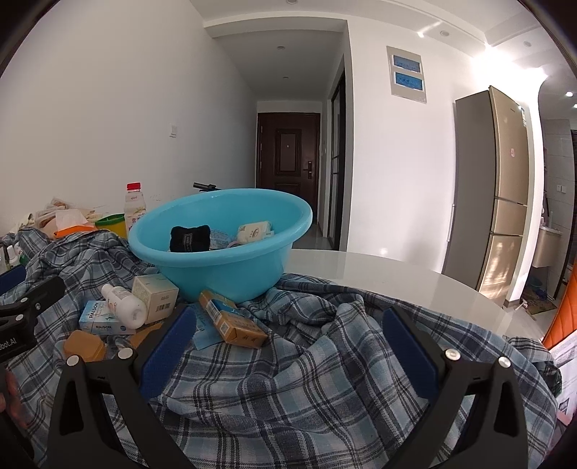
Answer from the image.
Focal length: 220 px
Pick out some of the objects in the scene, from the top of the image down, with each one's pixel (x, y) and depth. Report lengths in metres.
- white plastic bottle: [135, 205], 0.465 m
- yellow green container: [115, 223], 0.527 m
- blue packet: [219, 240], 0.426 m
- light blue plastic basin: [240, 274], 0.272 m
- white plastic bottle: [128, 308], 0.195 m
- orange medicine box: [235, 329], 0.206 m
- blue packet: [206, 335], 0.227 m
- tan soap bar: [135, 340], 0.194 m

